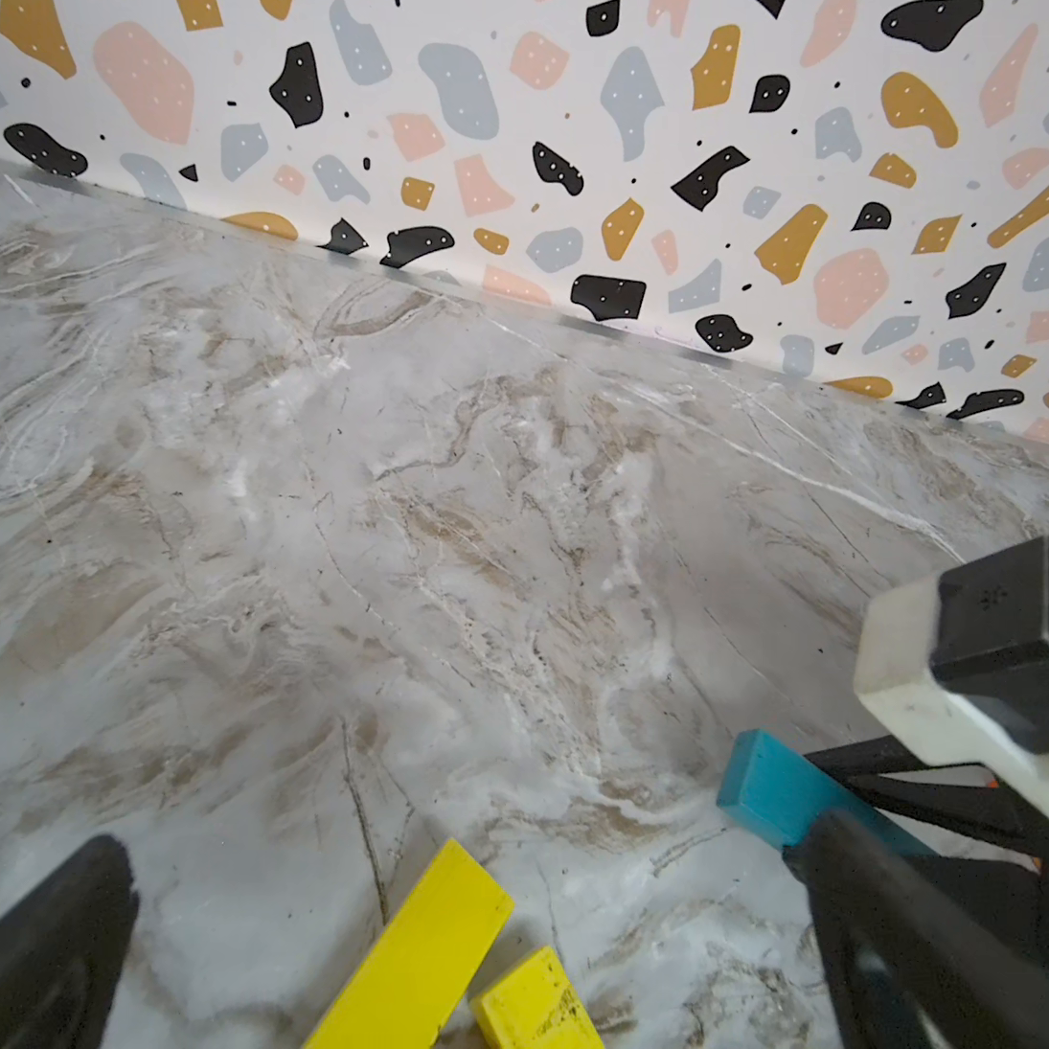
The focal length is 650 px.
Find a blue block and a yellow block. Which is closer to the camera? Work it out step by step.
Blue block: at (777, 791), depth ~ 22.9 cm
Yellow block: at (407, 987), depth ~ 20.0 cm
Depths: 20.0 < 22.9
Closer: yellow block
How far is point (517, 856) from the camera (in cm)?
24.2
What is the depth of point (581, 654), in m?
0.30
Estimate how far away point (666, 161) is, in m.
0.42
